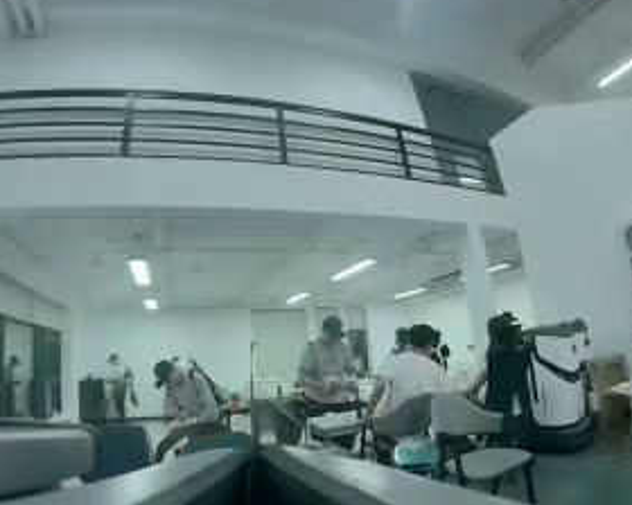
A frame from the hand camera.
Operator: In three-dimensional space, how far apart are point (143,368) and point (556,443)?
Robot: about 21.1 feet
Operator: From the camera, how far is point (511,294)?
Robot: about 23.5 feet
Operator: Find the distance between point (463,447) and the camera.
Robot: about 8.7 feet
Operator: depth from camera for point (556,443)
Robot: about 8.5 feet
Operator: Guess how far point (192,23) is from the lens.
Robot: about 12.3 feet
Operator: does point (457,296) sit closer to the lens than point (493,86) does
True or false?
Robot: false
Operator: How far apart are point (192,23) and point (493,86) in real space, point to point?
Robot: about 16.8 feet
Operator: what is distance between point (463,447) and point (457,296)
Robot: about 22.1 feet
